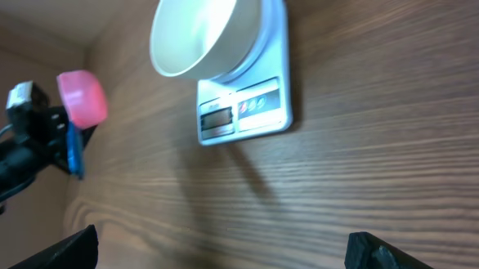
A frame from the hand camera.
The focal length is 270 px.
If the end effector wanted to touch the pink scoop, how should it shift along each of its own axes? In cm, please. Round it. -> About 18 cm left, 0 cm up and 25 cm forward.
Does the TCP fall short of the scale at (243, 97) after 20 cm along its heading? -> yes
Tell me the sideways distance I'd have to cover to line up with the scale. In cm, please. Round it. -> About 2 cm right.
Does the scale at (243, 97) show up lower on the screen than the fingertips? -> No.
